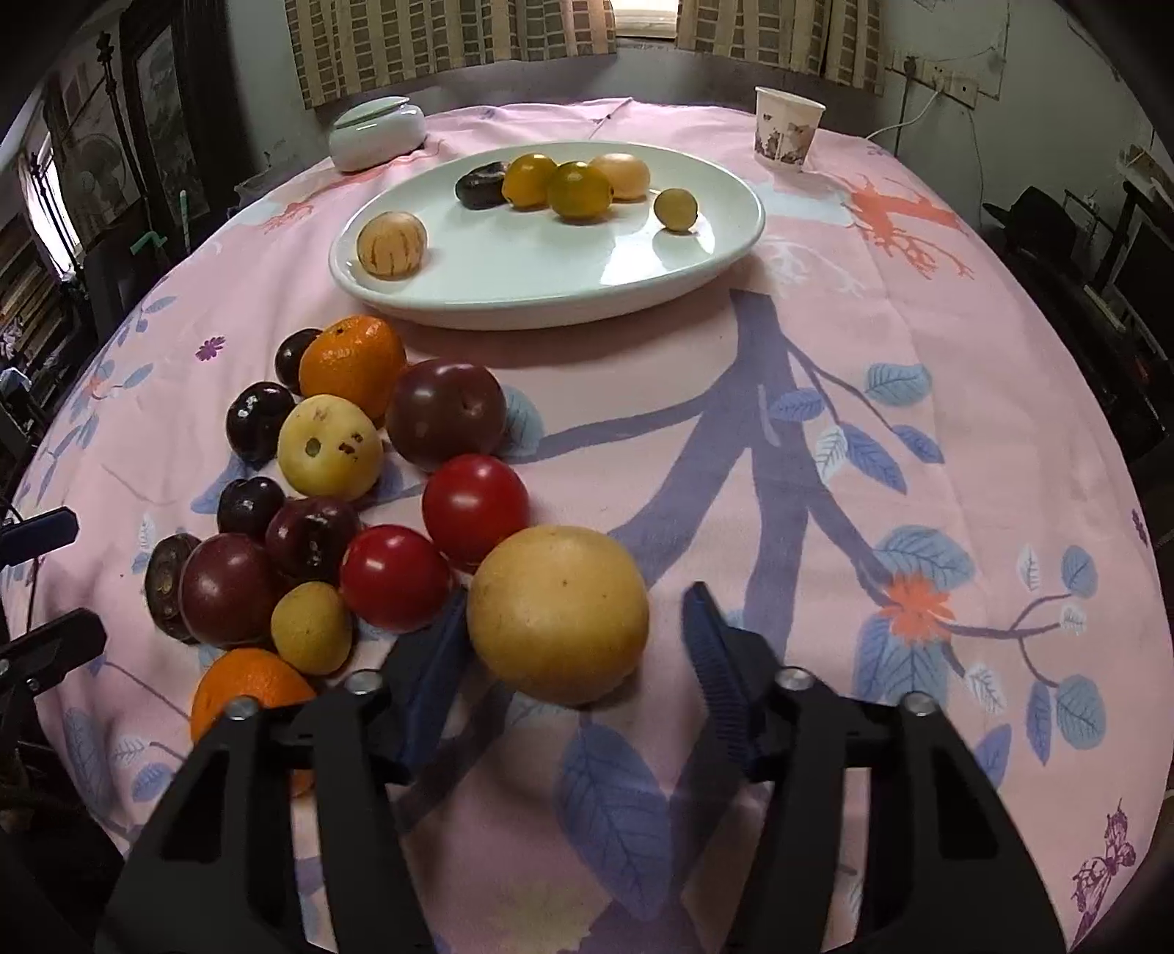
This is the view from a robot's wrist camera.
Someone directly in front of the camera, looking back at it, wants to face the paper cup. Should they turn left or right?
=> left
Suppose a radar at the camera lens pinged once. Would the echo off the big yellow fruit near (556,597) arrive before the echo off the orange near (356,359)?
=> yes
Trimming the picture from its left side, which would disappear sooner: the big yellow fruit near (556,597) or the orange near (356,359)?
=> the orange
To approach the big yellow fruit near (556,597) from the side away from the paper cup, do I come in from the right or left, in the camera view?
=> left
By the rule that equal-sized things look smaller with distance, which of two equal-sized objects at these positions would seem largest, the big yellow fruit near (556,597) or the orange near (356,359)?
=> the big yellow fruit
